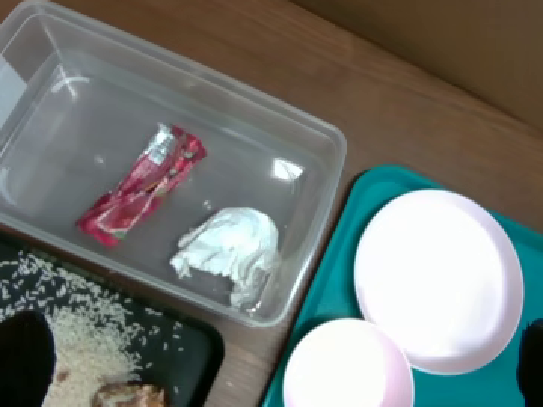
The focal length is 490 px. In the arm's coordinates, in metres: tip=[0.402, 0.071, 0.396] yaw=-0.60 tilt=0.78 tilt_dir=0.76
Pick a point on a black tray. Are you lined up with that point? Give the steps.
Black tray: at (184, 350)
Spot straight below the gripper: (199, 322)
Gap right in the picture: about -0.013 m
Gap up in the picture: about -0.026 m
Picture right, in the arm's axes = (cos(yaw), sin(yaw)) = (cos(-0.60), sin(-0.60)) = (0.825, -0.565)
Picture up, in the arm's axes = (-sin(yaw), cos(yaw)) = (0.565, 0.825)
Move = gap right * picture right + gap up * picture up = -0.013 * (0.825, -0.565) + (-0.026) * (0.565, 0.825) = (-0.025, -0.014) m
New position = tip + move = (0.402, 0.071) + (-0.025, -0.014) = (0.377, 0.057) m
Distance to move = sqrt((-0.025)^2 + (-0.014)^2) = 0.029 m
Lined up (within 0.02 m)? 0.029 >= 0.02, so no
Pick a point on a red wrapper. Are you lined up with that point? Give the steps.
Red wrapper: at (174, 151)
Spot straight below the gripper: (199, 322)
Gap right in the picture: about -0.036 m
Gap up in the picture: about 0.159 m
Picture right, in the arm's axes = (cos(yaw), sin(yaw)) = (cos(-0.60), sin(-0.60)) = (0.825, -0.565)
Picture up, in the arm's axes = (-sin(yaw), cos(yaw)) = (0.565, 0.825)
Move = gap right * picture right + gap up * picture up = -0.036 * (0.825, -0.565) + 0.159 * (0.565, 0.825) = (0.060, 0.152) m
New position = tip + move = (0.402, 0.071) + (0.060, 0.152) = (0.462, 0.223) m
Distance to move = sqrt(0.060^2 + 0.152^2) = 0.163 m
Lined up (within 0.02 m)? 0.163 >= 0.02, so no
